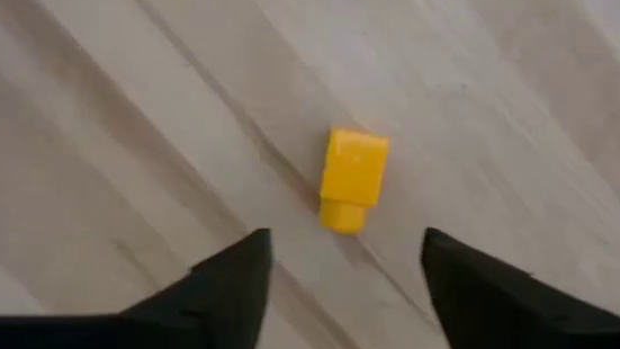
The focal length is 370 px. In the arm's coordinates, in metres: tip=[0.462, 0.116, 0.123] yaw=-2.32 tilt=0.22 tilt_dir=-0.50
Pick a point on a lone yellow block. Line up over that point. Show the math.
Lone yellow block: pixel (351, 177)
Spot straight below the gripper: (344, 186)
Gap right in the image ≈ 0.003 m
Gap up in the image ≈ 0.006 m
Image right, in the arm's axes = (cos(yaw), sin(yaw)) = (cos(-2.32), sin(-2.32)) = (-0.681, -0.732)
Image up, in the arm's axes = (-sin(yaw), cos(yaw)) = (0.732, -0.681)
Move = gap right × image right + gap up × image up = 0.003 × (-0.681, -0.732) + 0.006 × (0.732, -0.681) = (0.002, -0.006) m
New position = tip + move = (0.462, 0.116) + (0.002, -0.006) = (0.464, 0.110) m
Length of the move = √(0.002² + (-0.006)²) = 0.006 m
Already lined up (within 0.02 m)? 0.006 < 0.02, so yes
